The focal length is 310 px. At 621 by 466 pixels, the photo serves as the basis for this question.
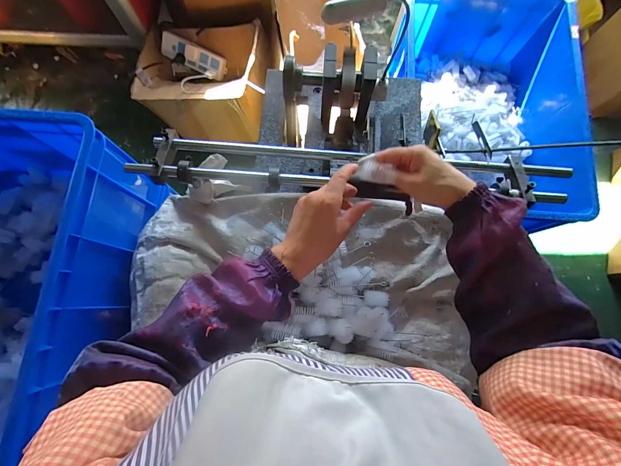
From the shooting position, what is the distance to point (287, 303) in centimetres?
35.2

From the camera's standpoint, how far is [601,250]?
1134 mm

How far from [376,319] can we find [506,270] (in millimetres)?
212

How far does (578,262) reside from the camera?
1.154 metres

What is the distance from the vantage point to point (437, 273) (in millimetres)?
538

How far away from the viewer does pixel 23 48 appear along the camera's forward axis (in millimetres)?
1382

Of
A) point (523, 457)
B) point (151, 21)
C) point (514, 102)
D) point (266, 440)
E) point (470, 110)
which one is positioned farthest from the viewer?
point (151, 21)

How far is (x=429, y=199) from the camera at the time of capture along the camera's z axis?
36.0cm

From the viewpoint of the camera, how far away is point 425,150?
0.357 meters

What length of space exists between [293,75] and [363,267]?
0.335 metres

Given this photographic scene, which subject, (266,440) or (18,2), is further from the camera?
(18,2)

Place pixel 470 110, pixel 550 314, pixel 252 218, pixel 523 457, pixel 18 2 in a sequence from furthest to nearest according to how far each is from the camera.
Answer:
pixel 18 2 → pixel 470 110 → pixel 252 218 → pixel 550 314 → pixel 523 457

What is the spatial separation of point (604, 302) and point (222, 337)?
1459 mm

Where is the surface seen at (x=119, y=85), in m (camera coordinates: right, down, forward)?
(-0.855, -0.660, 1.407)

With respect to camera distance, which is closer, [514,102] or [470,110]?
[470,110]

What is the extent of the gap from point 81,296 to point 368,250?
1.743ft

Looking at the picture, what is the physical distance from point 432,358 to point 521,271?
255 millimetres

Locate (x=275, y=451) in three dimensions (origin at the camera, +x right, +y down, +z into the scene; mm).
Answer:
(-18, 114, 164)

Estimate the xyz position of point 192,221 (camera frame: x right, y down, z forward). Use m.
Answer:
(-0.213, -0.020, 0.566)

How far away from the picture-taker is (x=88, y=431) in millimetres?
221

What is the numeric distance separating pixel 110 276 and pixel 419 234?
23.51 inches

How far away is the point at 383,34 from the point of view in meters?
1.398

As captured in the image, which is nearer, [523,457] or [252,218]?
[523,457]
